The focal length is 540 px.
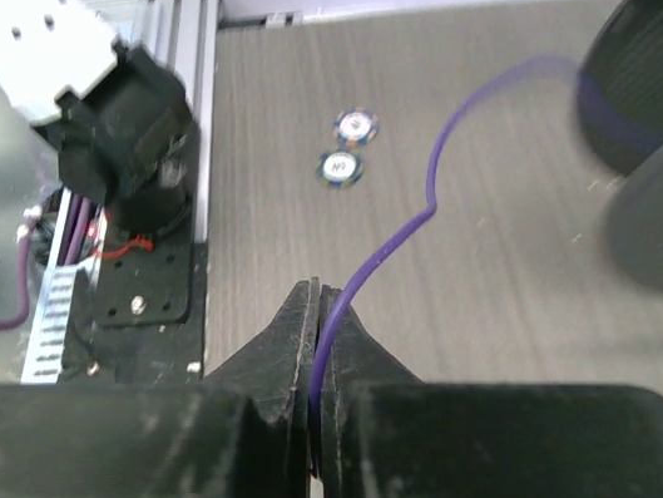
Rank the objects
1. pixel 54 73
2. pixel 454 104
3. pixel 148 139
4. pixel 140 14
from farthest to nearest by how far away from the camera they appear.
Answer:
pixel 140 14, pixel 454 104, pixel 148 139, pixel 54 73

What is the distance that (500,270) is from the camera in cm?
40.6

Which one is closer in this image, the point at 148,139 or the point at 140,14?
the point at 148,139

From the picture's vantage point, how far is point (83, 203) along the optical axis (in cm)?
45.9

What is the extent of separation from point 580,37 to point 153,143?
436 mm

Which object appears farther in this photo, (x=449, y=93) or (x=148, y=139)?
(x=449, y=93)

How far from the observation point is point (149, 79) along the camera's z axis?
0.330m

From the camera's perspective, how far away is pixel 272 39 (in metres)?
0.555

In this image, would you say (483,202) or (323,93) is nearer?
(483,202)

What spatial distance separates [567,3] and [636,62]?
0.427 m

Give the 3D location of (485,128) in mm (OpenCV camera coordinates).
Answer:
(137, -107, 478)

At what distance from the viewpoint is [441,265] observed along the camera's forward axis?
0.411m

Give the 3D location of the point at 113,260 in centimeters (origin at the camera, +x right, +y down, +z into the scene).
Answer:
(-16.8, 0.9, 41.6)

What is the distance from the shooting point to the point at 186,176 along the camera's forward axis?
0.459 metres

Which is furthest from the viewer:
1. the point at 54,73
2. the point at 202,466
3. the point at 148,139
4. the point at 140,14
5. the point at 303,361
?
the point at 140,14

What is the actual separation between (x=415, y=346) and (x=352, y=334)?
0.936 ft

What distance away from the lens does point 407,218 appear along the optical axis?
0.435 metres

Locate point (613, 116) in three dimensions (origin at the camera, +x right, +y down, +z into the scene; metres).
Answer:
(0.116, -0.055, 0.221)

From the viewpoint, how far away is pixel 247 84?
1.716 ft

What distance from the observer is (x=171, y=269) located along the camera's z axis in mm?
410

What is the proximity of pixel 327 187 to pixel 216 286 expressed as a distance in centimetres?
12.3

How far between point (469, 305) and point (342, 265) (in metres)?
0.098

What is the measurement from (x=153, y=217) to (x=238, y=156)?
0.350 feet
